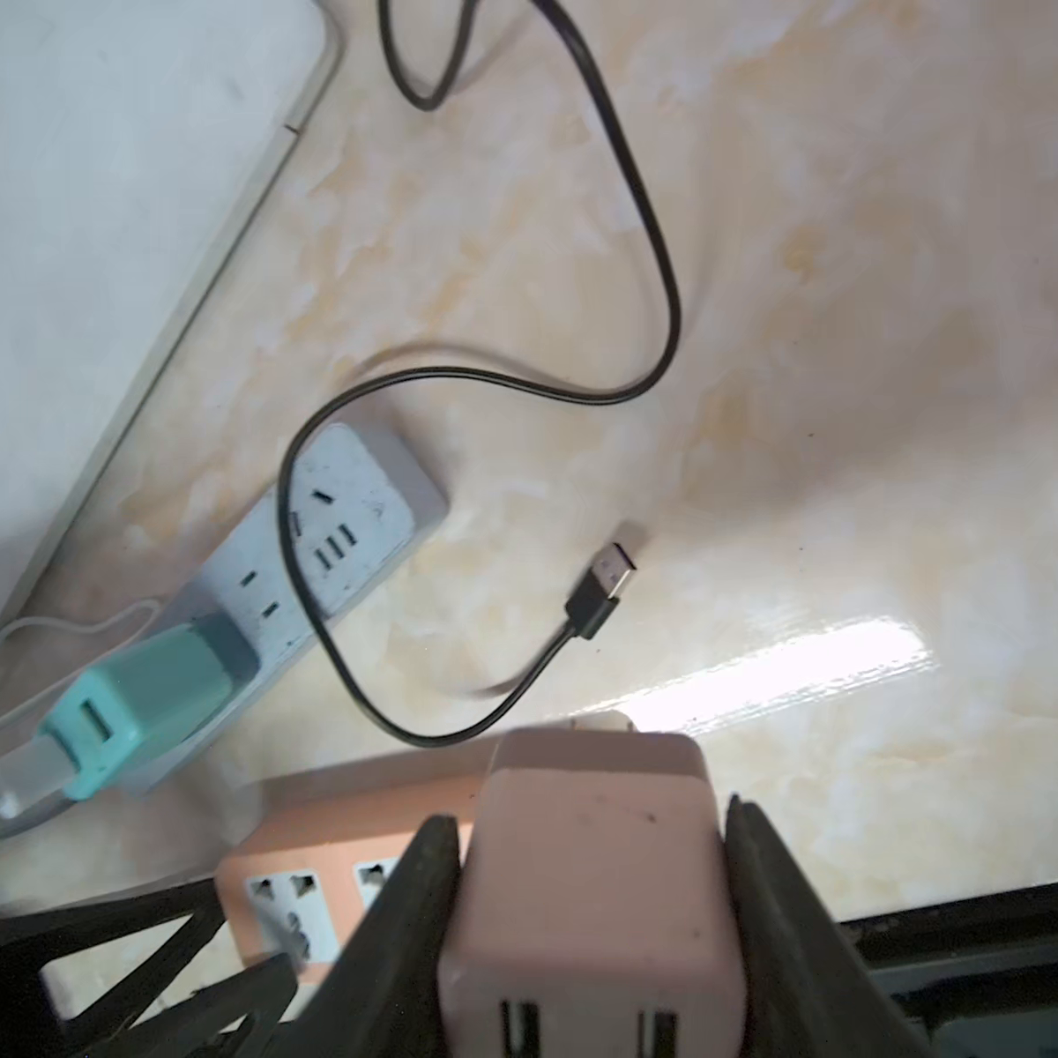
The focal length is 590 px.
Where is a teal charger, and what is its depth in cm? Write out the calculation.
Position in the image: (152, 692)
Edges: (118, 652), (174, 747)
Span in pixels = √((174 - 118)² + (747 - 652)²) = 110 px
Physical span ≈ 3.2 cm
Distance = focal length × physical span / span in pixels = 590 × 3.2 / 110 = 17.2 cm
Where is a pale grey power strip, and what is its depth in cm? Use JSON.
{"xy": [368, 504], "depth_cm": 19.5}
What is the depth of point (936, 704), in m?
0.184
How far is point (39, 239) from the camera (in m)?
0.235
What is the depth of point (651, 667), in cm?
20.6
